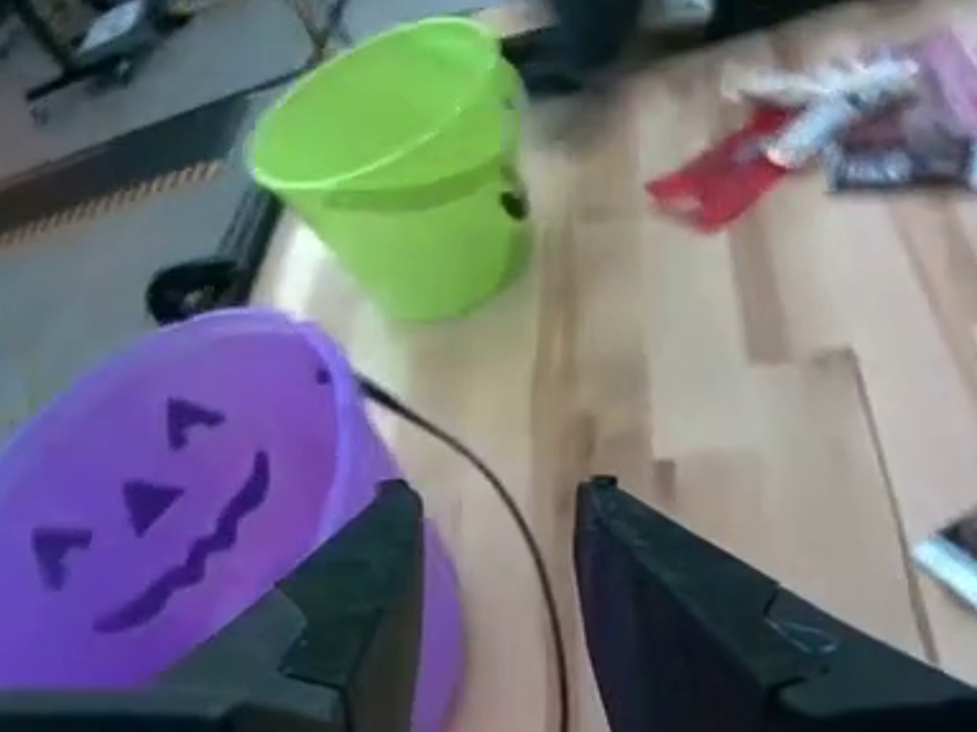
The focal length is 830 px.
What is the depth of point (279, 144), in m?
0.47
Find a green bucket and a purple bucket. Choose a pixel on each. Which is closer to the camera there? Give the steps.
Green bucket: at (450, 248), depth ~ 43.8 cm
Purple bucket: at (205, 445), depth ~ 36.6 cm
Compare the depths: 36.6 < 43.8
Closer: purple bucket
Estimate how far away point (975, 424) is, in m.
0.31
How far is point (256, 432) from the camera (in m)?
0.36
